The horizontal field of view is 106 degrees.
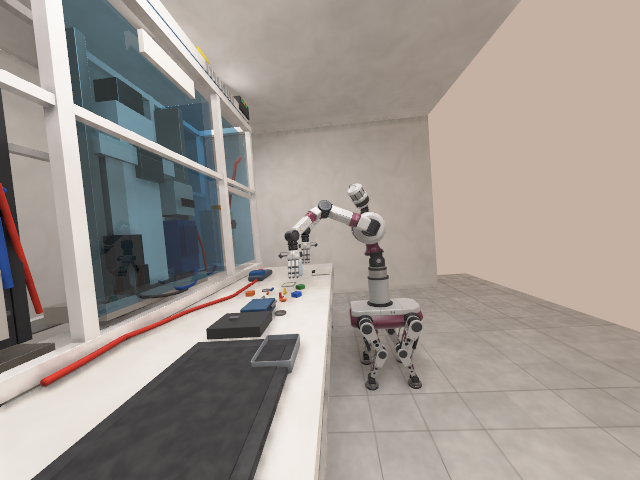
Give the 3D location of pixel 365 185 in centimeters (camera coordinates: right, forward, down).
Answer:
(80.7, 424.9, -96.7)

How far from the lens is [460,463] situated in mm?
1147

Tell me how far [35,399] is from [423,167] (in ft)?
15.364

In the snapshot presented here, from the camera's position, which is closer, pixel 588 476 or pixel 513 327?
pixel 588 476

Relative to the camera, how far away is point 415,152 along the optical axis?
417.0 centimetres

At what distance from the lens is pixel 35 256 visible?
2.284 meters

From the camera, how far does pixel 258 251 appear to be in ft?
9.398

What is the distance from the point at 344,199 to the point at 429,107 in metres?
1.979

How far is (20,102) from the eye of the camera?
7.408 ft

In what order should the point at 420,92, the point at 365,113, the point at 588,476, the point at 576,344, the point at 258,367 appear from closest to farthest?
the point at 258,367 → the point at 588,476 → the point at 576,344 → the point at 420,92 → the point at 365,113

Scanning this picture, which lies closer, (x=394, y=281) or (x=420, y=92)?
(x=420, y=92)

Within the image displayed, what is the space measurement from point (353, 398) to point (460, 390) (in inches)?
28.87

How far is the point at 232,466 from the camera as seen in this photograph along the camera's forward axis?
39.6 cm

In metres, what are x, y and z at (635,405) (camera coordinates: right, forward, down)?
(1.848, 1.403, 0.970)

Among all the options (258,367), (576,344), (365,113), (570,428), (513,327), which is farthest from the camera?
(365,113)

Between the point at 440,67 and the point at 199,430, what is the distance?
150.25 inches

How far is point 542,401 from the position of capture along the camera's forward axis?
148.6 cm

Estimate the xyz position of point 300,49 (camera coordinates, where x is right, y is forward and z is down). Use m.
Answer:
(-0.197, 2.418, -1.924)

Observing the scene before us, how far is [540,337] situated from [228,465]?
9.683 feet

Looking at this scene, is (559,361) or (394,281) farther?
(394,281)

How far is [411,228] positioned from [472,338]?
2.229 m

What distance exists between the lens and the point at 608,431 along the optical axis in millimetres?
1253

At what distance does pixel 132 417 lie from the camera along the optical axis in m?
0.526
